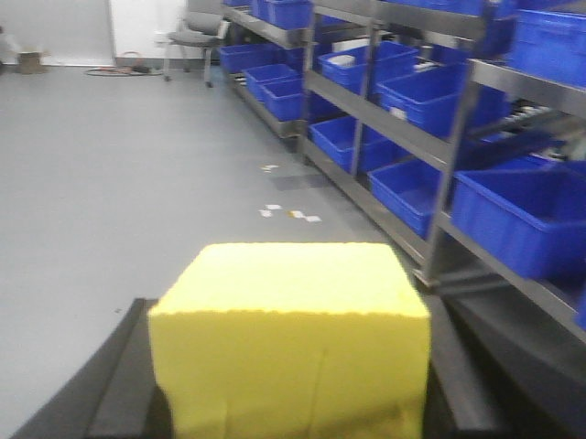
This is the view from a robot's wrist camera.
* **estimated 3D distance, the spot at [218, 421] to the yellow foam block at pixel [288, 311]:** 3 cm
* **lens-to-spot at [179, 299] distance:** 8 cm
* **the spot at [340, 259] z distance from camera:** 10 cm
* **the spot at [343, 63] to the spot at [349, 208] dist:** 76 cm
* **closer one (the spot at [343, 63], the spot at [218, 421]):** The spot at [218, 421]
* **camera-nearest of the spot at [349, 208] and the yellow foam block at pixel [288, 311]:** The yellow foam block at pixel [288, 311]
